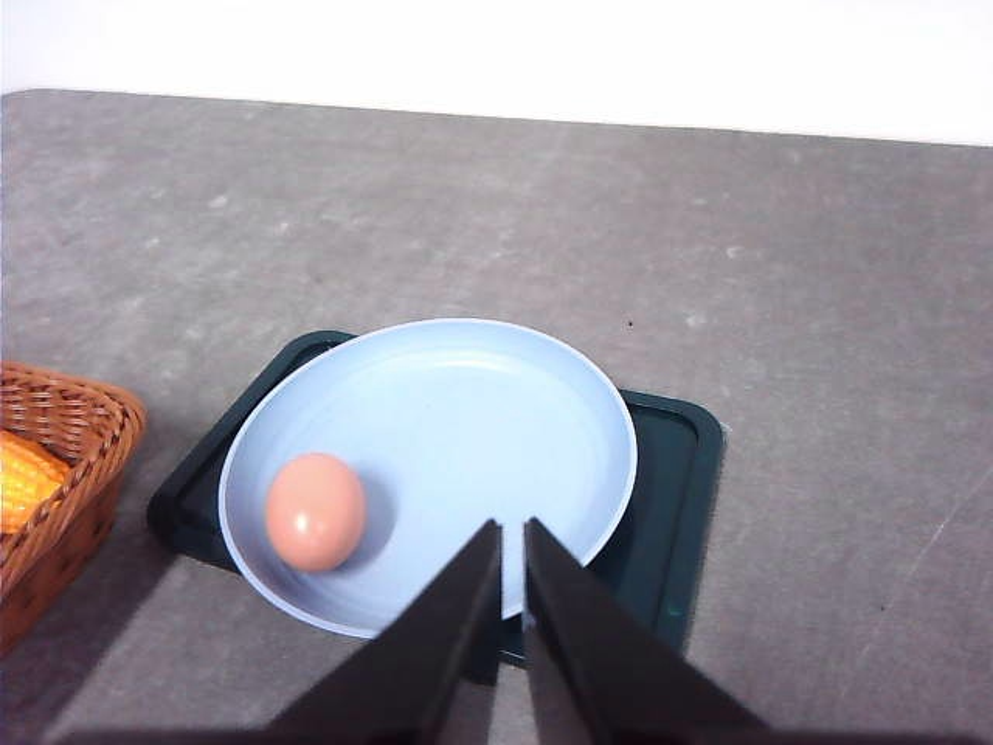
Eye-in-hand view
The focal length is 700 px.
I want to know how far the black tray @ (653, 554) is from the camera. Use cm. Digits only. 32.0
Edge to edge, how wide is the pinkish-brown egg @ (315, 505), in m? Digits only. 0.042
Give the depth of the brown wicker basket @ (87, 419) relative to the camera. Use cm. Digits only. 34.2
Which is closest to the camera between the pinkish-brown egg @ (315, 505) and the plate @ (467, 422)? pinkish-brown egg
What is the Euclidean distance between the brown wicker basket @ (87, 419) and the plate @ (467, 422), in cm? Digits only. 18.6
